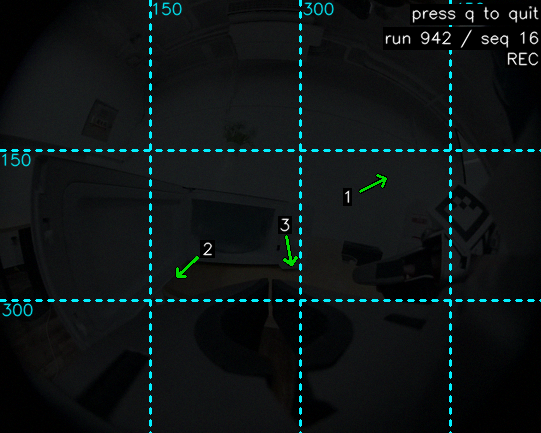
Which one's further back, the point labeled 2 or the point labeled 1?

The point labeled 1.

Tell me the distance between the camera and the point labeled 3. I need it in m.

Roughly 0.452 meters.

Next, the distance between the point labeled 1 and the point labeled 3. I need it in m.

Roughly 1.599 meters.

